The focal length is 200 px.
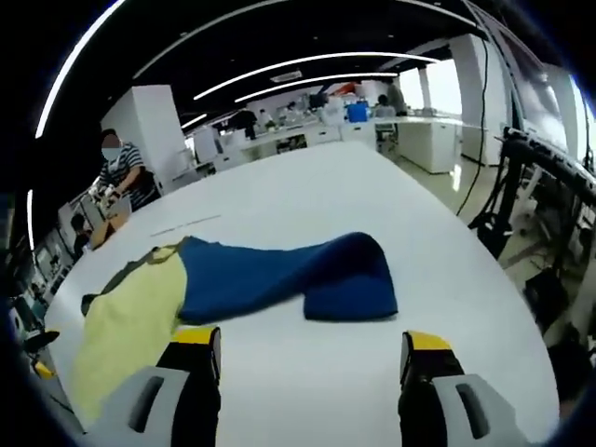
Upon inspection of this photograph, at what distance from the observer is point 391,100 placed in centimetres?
263.5

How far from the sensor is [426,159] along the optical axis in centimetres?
213.2

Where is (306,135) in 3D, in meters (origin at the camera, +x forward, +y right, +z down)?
(1.960, -0.011, -1.152)

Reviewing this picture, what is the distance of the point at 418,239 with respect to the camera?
22.4cm

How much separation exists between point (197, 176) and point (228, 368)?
10.798ft

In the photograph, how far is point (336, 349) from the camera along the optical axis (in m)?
0.144

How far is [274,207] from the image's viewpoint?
15.24 inches

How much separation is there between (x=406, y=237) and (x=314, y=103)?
19.106ft

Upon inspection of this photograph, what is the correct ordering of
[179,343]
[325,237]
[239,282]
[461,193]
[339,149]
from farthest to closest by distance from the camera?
1. [461,193]
2. [339,149]
3. [325,237]
4. [239,282]
5. [179,343]

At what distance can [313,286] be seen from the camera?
0.664 ft

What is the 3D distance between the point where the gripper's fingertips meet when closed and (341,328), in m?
0.043

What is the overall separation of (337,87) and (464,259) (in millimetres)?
6022

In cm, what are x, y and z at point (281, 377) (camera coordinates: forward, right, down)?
(13.1, -2.1, 11.2)

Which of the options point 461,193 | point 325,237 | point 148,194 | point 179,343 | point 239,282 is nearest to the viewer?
point 179,343

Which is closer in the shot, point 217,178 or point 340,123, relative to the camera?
point 217,178

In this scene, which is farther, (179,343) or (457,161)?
(457,161)

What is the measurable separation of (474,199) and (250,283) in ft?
7.596

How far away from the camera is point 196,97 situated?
3.347 m

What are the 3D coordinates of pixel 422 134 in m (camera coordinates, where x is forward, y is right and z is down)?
(2.024, 1.518, -1.399)

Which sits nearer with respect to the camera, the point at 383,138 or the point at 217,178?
the point at 217,178

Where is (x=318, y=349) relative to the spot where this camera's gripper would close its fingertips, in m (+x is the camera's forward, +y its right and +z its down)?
(0.020, -0.002, 0.037)

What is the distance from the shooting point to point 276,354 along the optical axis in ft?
0.493

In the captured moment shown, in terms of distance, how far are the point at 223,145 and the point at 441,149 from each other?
2770 mm

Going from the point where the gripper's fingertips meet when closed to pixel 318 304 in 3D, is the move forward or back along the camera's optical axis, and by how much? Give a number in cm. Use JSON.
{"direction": "forward", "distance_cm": 5.5}

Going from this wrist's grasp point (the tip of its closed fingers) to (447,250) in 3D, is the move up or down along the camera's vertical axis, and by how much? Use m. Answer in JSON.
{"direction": "up", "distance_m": 0.043}

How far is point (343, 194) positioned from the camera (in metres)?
0.369

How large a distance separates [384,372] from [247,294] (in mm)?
161
